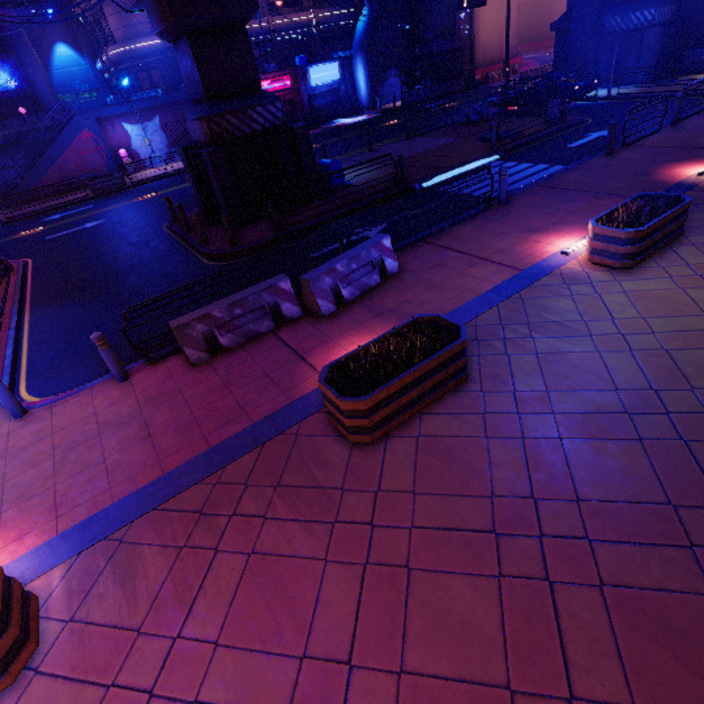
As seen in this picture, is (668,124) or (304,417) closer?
(304,417)

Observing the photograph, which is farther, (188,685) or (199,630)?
(199,630)

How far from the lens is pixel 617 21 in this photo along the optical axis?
2476 centimetres

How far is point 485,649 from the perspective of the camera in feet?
12.0

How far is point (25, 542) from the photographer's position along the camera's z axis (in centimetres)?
549

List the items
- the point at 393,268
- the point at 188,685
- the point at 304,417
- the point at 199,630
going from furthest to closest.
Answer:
the point at 393,268 → the point at 304,417 → the point at 199,630 → the point at 188,685

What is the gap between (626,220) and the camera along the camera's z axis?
26.6 ft

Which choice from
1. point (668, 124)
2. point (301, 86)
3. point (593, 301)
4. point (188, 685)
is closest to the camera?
point (188, 685)

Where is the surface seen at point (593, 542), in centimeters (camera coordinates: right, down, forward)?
(240, 189, 419)

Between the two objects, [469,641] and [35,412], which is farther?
[35,412]

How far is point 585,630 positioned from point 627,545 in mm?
971

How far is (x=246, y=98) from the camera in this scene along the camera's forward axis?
48.2ft

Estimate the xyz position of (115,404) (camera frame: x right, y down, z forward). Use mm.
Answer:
(-4282, 938, 7629)

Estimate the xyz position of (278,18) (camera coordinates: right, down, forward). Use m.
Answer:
(-6.97, -31.84, 39.08)

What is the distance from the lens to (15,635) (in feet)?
13.4

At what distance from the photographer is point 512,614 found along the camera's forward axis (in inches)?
151

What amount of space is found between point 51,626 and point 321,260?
948cm

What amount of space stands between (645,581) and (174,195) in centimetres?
2610

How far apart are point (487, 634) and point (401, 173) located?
15.3 m

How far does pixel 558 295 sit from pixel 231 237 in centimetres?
999

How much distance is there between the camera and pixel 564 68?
29.9 m

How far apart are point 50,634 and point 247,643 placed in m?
2.21

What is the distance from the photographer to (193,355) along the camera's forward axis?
8.04 m
